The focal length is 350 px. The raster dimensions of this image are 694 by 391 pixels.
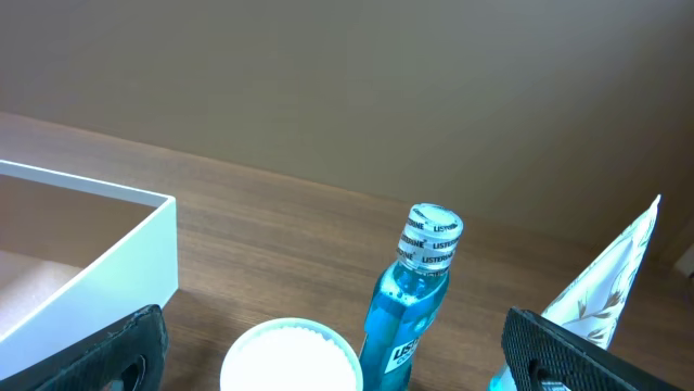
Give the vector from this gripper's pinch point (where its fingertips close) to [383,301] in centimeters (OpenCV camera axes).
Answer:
(2.3, 2.6, 10.6)

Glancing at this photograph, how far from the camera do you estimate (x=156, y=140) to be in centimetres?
64.5

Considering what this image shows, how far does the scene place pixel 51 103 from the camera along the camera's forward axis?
640 millimetres

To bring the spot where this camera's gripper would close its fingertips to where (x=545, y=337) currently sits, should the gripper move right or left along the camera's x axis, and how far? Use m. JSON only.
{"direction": "right", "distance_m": 0.045}

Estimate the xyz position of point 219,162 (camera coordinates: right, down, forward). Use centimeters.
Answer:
(-22.5, -5.8, 63.7)

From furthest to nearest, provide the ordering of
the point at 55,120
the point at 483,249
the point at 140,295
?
the point at 55,120 > the point at 483,249 > the point at 140,295

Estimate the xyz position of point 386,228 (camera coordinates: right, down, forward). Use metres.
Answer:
(0.065, 0.051, 0.532)

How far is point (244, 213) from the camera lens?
1.629 feet

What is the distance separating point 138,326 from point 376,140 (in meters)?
0.536

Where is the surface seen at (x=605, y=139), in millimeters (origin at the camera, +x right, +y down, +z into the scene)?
(408, -86, 543)

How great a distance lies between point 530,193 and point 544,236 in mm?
83

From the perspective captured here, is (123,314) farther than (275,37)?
No

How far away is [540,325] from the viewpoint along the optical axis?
0.081 m

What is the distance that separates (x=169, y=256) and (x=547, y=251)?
54.6 centimetres

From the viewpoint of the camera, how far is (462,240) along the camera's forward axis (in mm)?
545

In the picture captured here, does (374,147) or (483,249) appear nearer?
(483,249)

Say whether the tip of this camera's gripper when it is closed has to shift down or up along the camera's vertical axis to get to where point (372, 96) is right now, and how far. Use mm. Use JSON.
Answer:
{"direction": "up", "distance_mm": 192}

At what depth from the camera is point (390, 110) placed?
0.568m

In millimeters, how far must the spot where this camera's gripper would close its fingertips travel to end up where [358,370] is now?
137

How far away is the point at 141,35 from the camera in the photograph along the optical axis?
1.860ft

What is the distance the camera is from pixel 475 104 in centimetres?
54.7

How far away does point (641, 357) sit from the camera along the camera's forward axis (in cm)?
38.3

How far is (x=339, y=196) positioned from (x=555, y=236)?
0.390 metres

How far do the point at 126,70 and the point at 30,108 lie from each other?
224mm

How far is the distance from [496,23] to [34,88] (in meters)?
0.791

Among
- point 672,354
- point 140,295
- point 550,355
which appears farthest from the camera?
point 672,354
